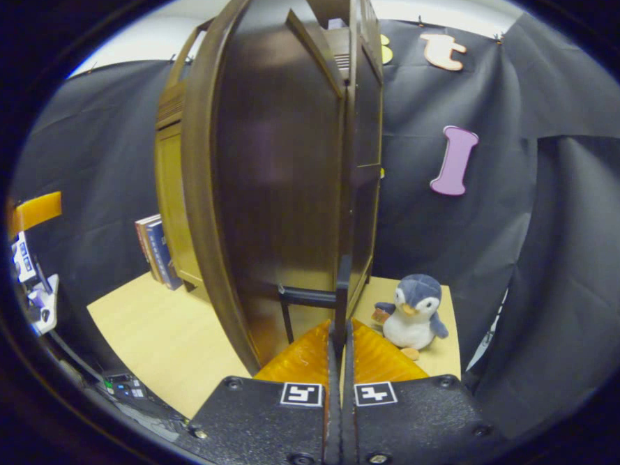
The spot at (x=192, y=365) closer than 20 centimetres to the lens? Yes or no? no
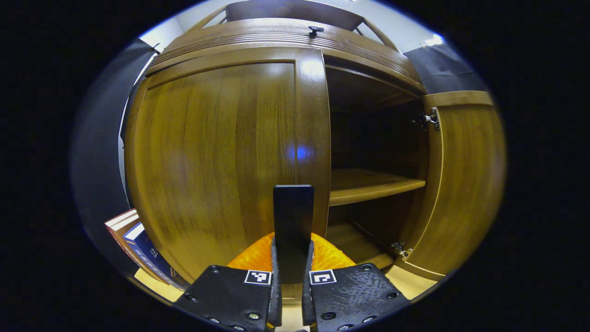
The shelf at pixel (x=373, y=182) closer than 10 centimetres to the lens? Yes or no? no
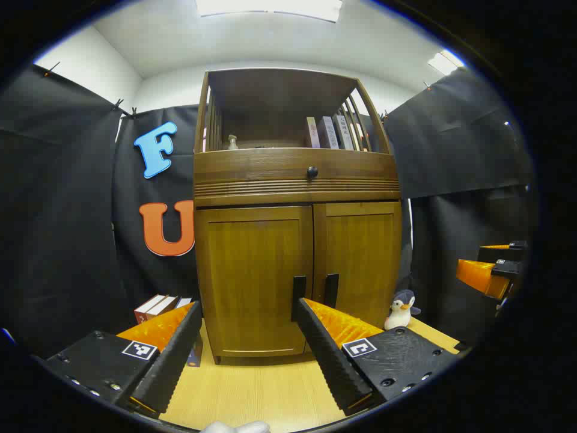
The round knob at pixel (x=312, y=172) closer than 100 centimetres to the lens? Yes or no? yes
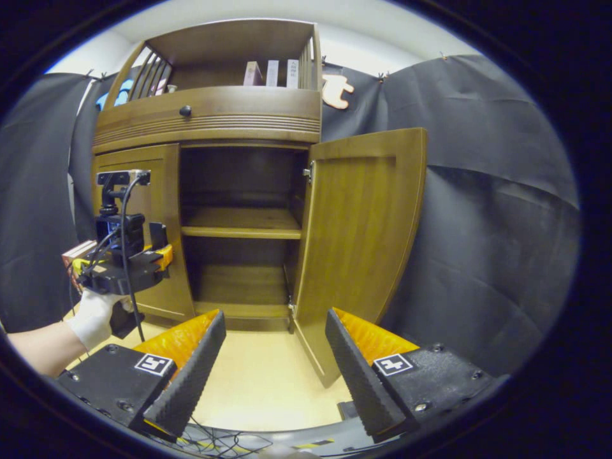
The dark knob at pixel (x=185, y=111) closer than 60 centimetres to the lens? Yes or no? yes
